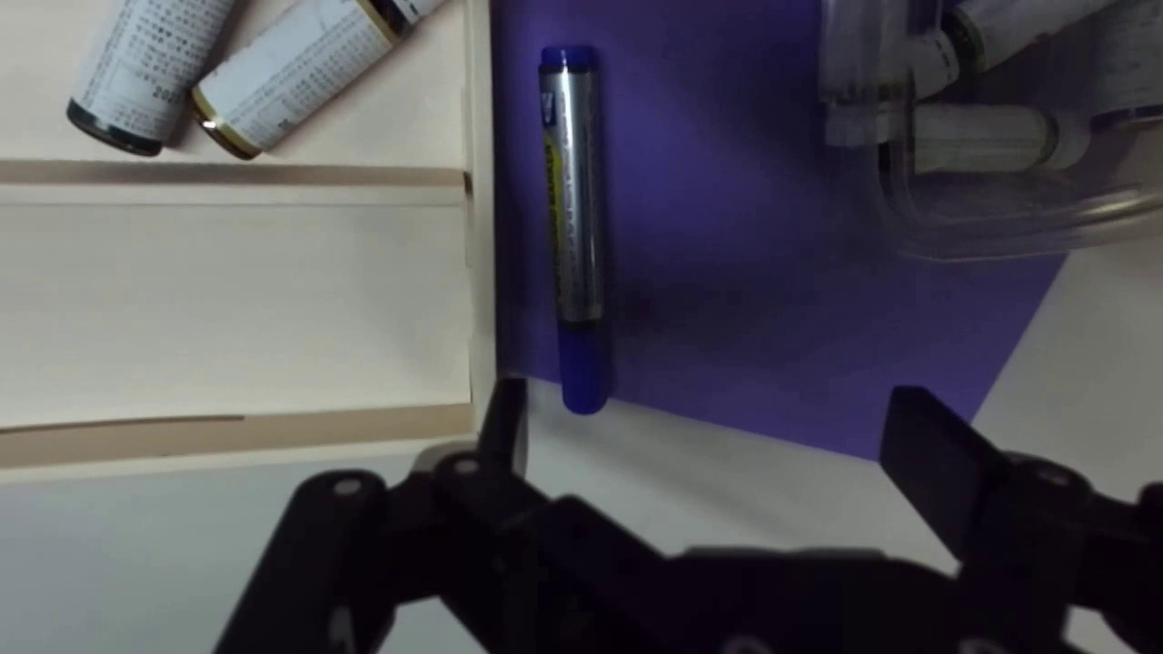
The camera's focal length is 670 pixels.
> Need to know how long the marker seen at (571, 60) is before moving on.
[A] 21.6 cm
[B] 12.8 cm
B
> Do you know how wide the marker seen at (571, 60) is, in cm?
1.7 cm
